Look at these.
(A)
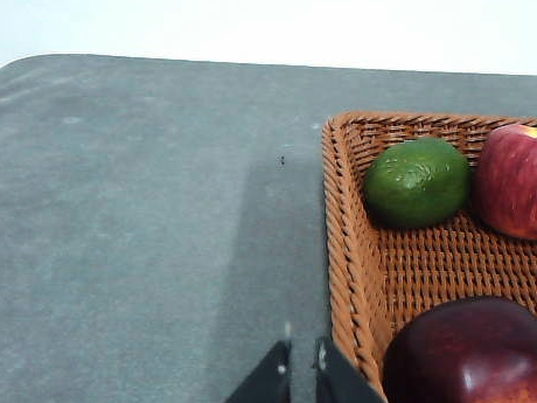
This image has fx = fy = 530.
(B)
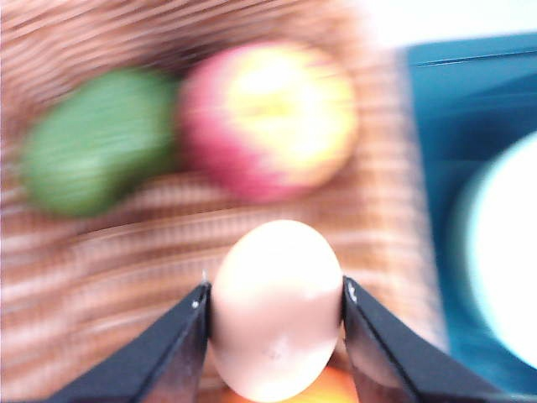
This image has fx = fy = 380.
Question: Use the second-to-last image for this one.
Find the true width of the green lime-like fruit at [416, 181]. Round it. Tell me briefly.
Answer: Roughly 0.07 metres.

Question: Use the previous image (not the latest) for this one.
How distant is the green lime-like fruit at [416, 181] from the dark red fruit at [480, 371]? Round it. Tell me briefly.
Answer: About 0.16 metres, straight-line.

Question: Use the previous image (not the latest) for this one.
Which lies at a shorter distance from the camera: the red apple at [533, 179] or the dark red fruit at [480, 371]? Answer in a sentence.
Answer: It looks like the dark red fruit is nearer.

